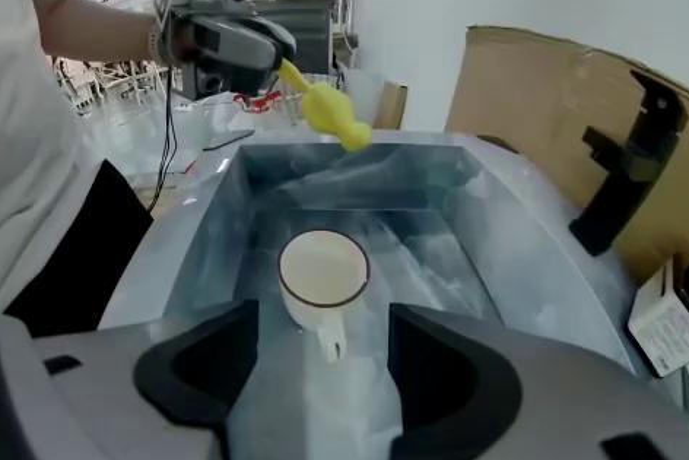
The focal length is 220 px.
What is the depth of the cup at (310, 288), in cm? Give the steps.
Real size: about 6.2 cm
Endpoints: (279, 278), (354, 303)
Apparent size = sqrt((354 - 279)^2 + (303 - 278)^2) = 79 px
Depth = focal length * real size / apparent size = 220 * 6.2 / 79 = 17.3 cm
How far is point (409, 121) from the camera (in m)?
0.825
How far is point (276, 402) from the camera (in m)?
0.165
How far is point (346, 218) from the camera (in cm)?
36.4
